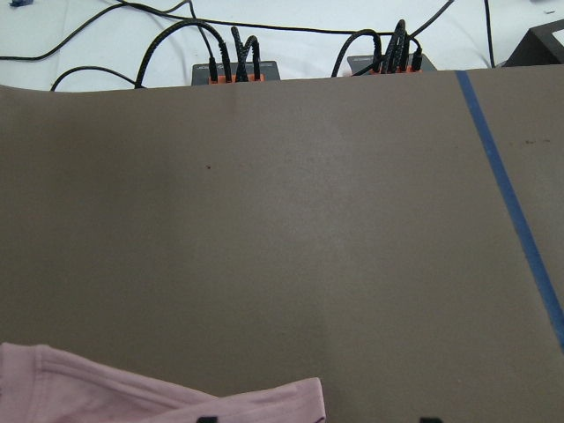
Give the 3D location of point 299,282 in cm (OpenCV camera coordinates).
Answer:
(1.0, 4.6, 26.0)

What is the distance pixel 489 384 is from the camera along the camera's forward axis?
0.783 feet

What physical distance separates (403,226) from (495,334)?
0.087m

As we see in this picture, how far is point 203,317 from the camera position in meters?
0.246

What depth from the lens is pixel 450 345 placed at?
24.8 centimetres

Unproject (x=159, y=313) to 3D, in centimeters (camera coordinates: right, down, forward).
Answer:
(-7.5, 6.2, 24.6)

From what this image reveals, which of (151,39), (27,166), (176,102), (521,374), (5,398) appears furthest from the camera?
(151,39)

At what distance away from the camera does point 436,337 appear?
0.249m

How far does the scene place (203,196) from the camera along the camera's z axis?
0.283m

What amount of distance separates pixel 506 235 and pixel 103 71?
17.41 inches

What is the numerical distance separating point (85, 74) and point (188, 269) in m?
0.326

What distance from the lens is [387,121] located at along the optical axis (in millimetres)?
321

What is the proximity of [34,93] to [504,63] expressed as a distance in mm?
506

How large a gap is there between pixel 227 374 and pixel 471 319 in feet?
0.504

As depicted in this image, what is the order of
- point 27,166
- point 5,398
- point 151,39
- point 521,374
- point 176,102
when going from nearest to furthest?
point 5,398
point 521,374
point 27,166
point 176,102
point 151,39

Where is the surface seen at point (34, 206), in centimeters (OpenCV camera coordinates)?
(-16.6, -0.2, 27.3)

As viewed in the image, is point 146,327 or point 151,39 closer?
point 146,327

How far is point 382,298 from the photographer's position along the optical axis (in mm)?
258

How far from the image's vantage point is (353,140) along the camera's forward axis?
31.1cm

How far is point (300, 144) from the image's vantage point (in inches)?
12.11

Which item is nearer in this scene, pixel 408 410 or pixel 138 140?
pixel 408 410

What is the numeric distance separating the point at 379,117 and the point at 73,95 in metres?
0.240

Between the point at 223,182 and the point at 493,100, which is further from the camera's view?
the point at 493,100
